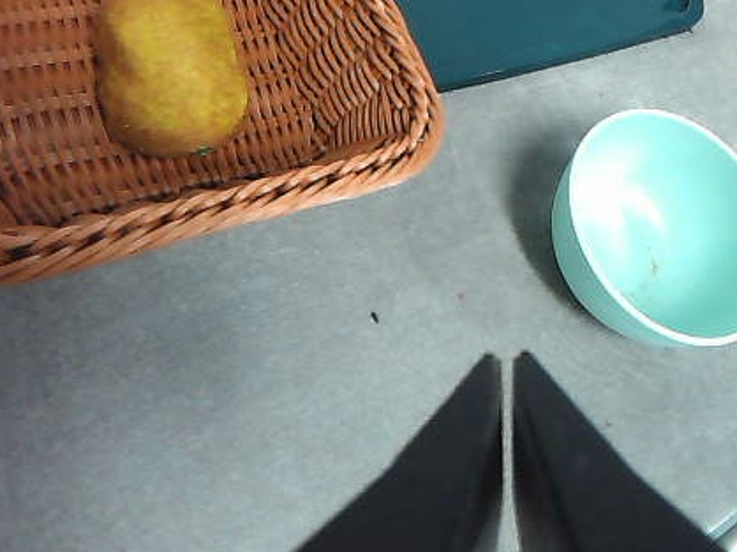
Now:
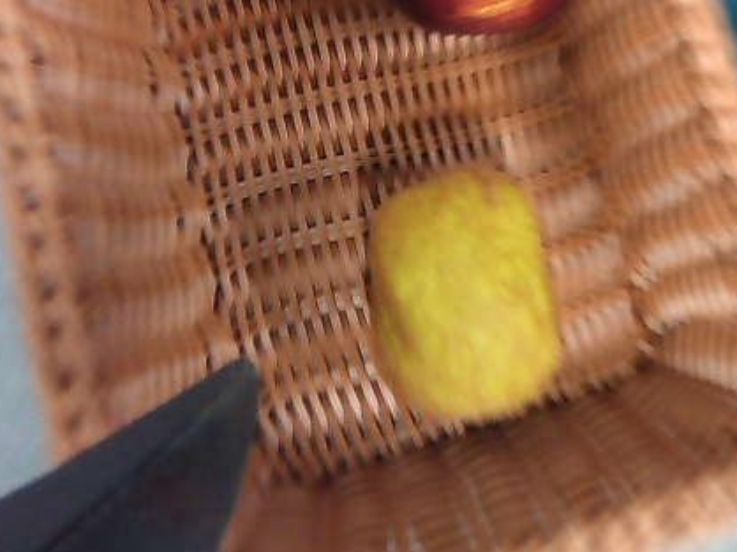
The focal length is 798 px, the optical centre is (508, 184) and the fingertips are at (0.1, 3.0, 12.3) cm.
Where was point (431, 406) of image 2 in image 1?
[149, 123]
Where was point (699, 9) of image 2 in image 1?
out of view
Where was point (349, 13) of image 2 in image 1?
out of view
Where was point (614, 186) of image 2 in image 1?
[291, 38]
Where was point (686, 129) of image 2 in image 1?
out of view
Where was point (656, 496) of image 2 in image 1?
[323, 166]
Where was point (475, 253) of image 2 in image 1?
[182, 15]
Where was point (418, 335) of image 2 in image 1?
[140, 66]
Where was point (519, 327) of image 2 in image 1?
[218, 68]
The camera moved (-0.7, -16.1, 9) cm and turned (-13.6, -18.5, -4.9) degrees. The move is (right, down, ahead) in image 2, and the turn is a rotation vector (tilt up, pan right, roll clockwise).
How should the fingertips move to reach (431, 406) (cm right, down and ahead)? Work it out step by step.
Same point in image 1: (149, 123)
Lens distortion: small
Corrected for the turn = (149, 123) rotated by (13.6, 18.5, 4.9) degrees = (433, -81)
Disparity in y = -81 - 406 = -487 px
Pixels from centre = -81 - 184 = -265 px
Depth = (focal length * move down - pixels from centre * move ahead) / disparity = (798 * (-16.1) - (-265) * 9) / (-487) = (-12847.8 - (-2385)) / (-487) = -10462.8 / (-487) = 21.5 cm
Right of the camera = (x - centre x) * depth / focal length = (431 - 508) * 21.5 / 798 = -2.1 cm
Down from the camera = (y - centre y) * depth / focal length = (406 - 184) * 21.5 / 798 = 6.0 cm
Offset = (right, down, depth) - fingertips = (-2.1, 6.0, 21.5) - (0.1, 3.0, 12.3) = (-2.2, 3.0, 9.2) cm
Between the fingers? no
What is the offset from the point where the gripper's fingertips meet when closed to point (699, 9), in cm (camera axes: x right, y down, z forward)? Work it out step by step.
Same point in image 1: out of view, so can't triangulate
Depth: about 23.6 cm
Right of the camera = (x - centre x) * depth / focal length = (699 - 508) * 23.6 / 798 = 5.6 cm
Down from the camera = (y - centre y) * depth / focal length = (9 - 184) * 23.6 / 798 = -5.2 cm
Offset = (right, down, depth) - fingertips = (5.6, -5.2, 23.6) - (0.1, 3.0, 12.3) = (5.5, -8.2, 11.3) cm
Between the fingers? no
